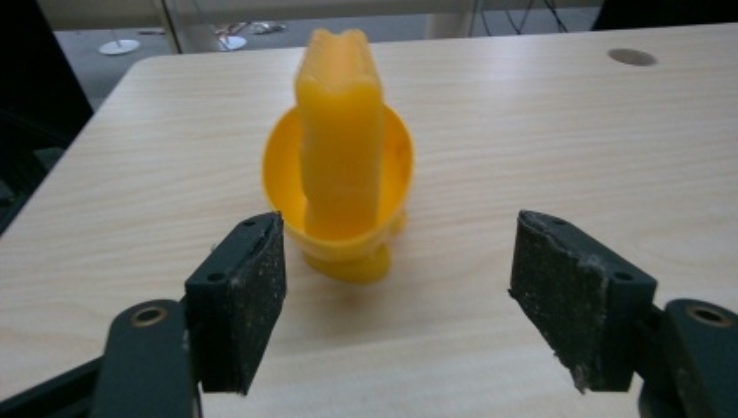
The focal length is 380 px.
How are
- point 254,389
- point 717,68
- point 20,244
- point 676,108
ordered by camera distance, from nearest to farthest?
point 254,389 < point 20,244 < point 676,108 < point 717,68

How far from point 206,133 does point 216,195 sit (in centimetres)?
8.3

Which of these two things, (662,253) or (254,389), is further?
(662,253)

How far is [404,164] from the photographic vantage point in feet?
0.65

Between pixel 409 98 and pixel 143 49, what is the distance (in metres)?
2.37

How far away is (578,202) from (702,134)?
0.18 m

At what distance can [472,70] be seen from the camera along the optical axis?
0.42 m

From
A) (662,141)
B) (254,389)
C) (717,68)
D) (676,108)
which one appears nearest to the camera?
(254,389)

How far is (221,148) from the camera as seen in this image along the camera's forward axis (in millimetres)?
292

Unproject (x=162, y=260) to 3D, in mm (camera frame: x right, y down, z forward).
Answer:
(-116, 29, 211)

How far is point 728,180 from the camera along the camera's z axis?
283 millimetres

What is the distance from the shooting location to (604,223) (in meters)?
0.24

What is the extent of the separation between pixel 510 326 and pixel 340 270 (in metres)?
0.09

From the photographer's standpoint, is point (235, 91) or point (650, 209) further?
point (235, 91)

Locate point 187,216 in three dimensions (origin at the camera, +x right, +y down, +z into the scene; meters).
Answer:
(-0.114, 0.005, 0.236)

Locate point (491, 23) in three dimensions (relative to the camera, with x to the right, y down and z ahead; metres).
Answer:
(0.588, -0.892, 1.803)

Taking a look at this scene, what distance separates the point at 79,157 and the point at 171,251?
5.39 inches

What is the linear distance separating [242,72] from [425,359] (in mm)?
346

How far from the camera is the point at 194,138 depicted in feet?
0.99

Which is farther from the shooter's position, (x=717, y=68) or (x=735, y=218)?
(x=717, y=68)

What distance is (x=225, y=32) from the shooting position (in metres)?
2.33

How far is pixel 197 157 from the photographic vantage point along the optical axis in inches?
11.14

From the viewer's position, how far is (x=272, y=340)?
0.18 metres
